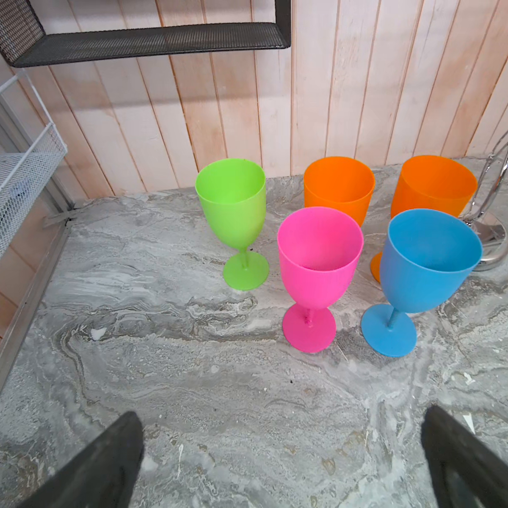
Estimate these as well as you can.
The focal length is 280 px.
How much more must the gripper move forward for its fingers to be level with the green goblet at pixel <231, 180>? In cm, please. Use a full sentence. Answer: The green goblet at pixel <231, 180> lies ahead of the gripper tips, along the gripper axis, by 31.8 cm.
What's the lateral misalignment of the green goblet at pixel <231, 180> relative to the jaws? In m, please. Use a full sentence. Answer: With respect to the gripper tips, the lateral displacement of the green goblet at pixel <231, 180> is 0.060 m left.
